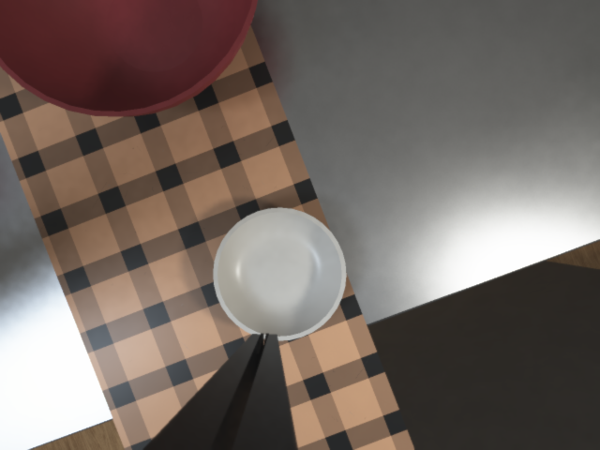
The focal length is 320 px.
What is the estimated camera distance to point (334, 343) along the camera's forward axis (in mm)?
234

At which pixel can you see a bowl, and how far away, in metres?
(279,274), 0.229 metres

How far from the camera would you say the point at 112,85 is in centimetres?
22.0

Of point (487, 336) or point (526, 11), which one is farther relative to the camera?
point (487, 336)

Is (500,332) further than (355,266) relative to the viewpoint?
Yes

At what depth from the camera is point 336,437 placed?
0.234 m

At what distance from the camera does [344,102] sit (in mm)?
232

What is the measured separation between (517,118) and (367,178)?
117 mm

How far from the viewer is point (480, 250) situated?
233 mm

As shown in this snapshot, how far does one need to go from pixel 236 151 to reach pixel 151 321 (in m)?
0.140

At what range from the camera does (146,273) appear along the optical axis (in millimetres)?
234

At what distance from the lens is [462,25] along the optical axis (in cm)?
23.1

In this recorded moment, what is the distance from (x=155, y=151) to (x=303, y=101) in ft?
0.375

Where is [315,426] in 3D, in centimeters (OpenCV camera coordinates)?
(1.1, 14.8, 23.4)

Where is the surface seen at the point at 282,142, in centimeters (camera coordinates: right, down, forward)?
(-1.3, -6.0, 23.2)

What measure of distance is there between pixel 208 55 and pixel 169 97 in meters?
0.044

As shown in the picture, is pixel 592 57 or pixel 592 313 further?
pixel 592 313

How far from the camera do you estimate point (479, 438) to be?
1.341ft
